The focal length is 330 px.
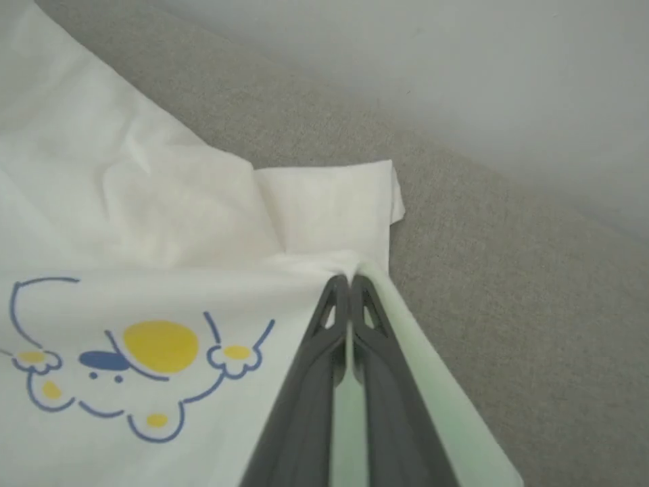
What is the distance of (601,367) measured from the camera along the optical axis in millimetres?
195

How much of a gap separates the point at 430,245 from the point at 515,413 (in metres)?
0.106

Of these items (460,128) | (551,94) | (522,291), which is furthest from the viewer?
(460,128)

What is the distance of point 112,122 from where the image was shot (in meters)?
0.183

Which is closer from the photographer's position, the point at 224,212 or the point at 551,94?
the point at 224,212

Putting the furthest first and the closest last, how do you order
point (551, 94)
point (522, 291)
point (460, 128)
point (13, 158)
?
point (460, 128) > point (551, 94) > point (522, 291) > point (13, 158)

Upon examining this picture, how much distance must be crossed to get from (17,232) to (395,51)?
0.311 meters

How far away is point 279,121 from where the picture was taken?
230 millimetres

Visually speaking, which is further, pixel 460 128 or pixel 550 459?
pixel 460 128

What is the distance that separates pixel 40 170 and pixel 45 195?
14 millimetres

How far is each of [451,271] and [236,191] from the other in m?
0.135

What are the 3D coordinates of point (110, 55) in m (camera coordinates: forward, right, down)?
(0.232, -0.145, -0.128)

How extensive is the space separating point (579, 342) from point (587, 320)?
0.060 feet

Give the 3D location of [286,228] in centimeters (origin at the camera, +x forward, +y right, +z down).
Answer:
(18.6, -2.1, -0.8)

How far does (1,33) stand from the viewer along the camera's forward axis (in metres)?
0.183

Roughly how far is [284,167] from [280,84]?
7.4cm

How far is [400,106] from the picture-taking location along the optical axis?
357 mm

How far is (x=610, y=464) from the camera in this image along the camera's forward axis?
17.3cm

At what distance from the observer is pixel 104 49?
23.3cm

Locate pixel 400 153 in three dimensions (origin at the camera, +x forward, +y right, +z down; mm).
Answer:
(234, 54, -64)

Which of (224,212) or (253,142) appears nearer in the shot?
(224,212)

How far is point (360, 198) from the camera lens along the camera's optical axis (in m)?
0.200

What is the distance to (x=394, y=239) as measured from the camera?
206mm
